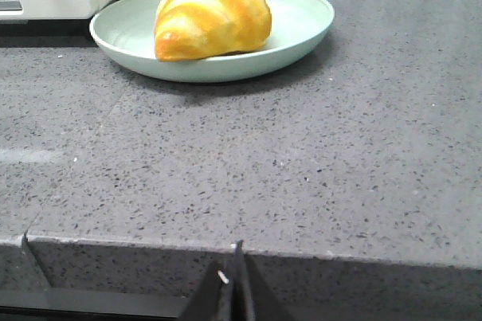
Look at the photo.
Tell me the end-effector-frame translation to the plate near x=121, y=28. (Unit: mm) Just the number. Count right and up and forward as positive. [-96, 76, 274]
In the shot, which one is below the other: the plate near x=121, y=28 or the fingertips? the fingertips
